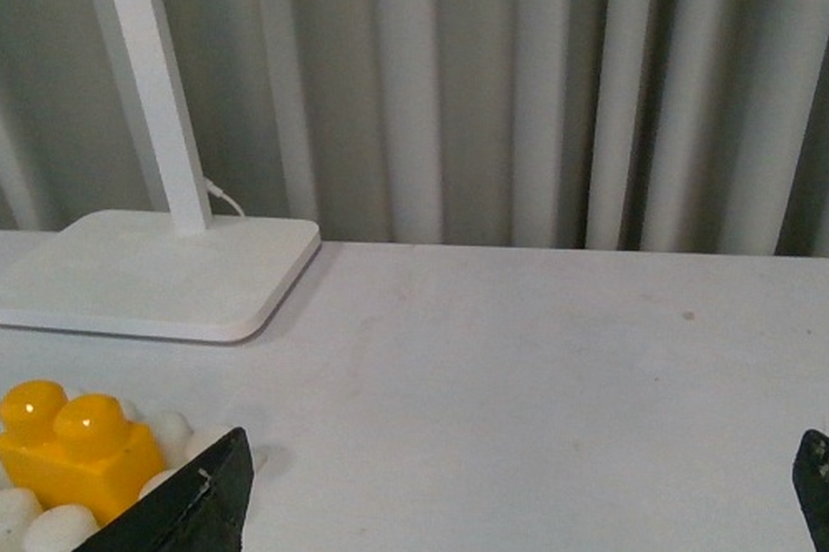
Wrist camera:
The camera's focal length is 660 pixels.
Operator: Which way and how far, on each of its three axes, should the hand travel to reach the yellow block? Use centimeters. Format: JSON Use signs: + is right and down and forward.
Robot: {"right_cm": -15.9, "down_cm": 11.4, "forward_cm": 11.9}
